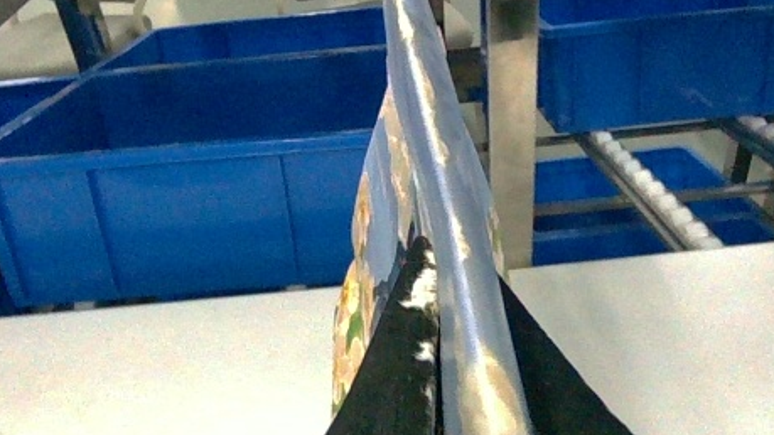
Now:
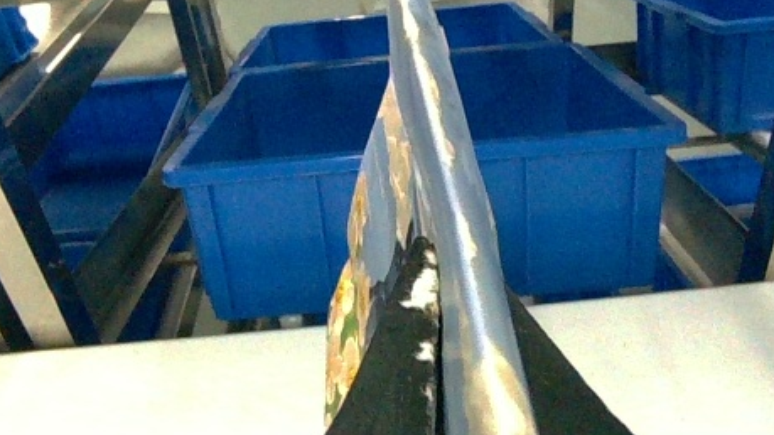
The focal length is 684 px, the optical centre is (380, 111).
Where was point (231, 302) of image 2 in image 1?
[24, 289]
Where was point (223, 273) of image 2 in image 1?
[12, 262]
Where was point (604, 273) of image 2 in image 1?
hidden
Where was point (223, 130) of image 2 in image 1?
[48, 130]
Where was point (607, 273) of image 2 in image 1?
hidden
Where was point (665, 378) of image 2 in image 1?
hidden
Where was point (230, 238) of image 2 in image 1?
[14, 231]
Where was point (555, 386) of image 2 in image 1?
on the gripper
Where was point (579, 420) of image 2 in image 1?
on the gripper
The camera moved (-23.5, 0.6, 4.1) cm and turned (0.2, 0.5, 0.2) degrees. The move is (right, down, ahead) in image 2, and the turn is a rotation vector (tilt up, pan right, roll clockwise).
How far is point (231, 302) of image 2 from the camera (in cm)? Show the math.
Match in image 1: (24, 289)
Lens distortion: small
Corrected for the turn = (24, 289) rotated by (-0.2, -0.5, -0.2) degrees = (17, 294)
Shift in x = 17 - 231 = -214 px
Pixels from centre = 17 - 380 = -363 px
Depth = (focal length * move right - pixels from centre * move ahead) / shift = (684 * (-23.5) - (-363) * 4.1) / (-214) = (-16074 - (-1488.3)) / (-214) = -14585.7 / (-214) = 68.2 cm
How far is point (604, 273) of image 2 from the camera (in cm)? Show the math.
Match in image 1: hidden, so can't triangulate
Depth ≈ 66.6 cm
